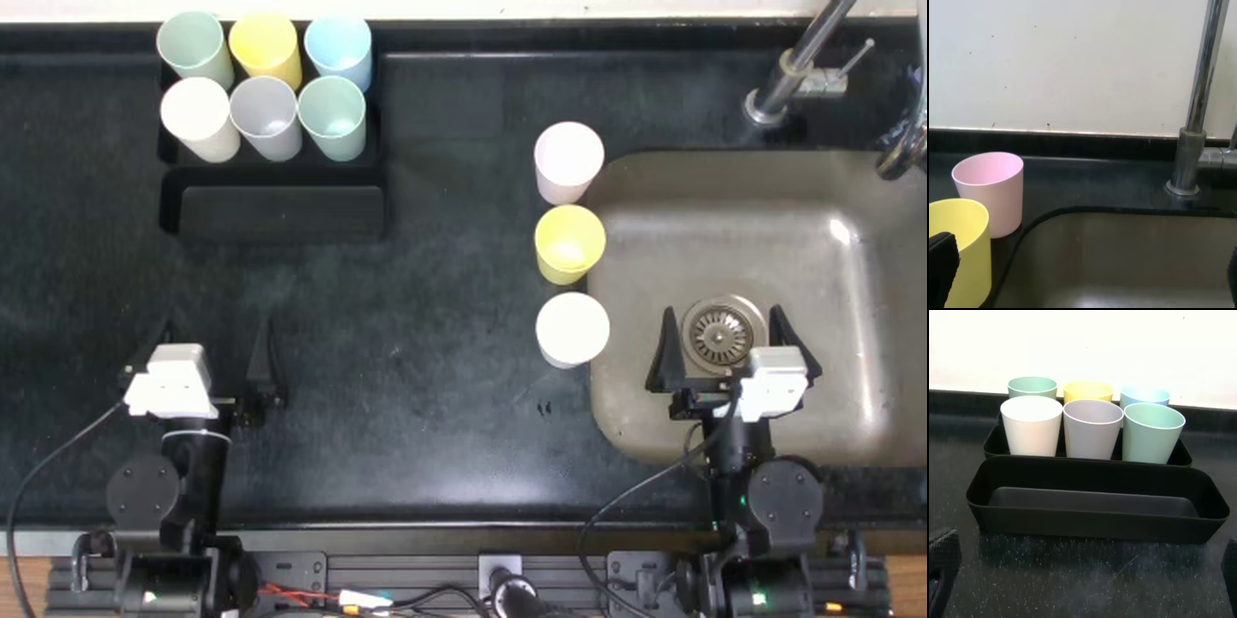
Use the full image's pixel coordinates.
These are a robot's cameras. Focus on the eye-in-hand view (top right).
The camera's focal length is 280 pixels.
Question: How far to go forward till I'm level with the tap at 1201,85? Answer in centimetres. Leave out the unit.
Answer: 29.5

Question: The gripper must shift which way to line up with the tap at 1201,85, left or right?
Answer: right

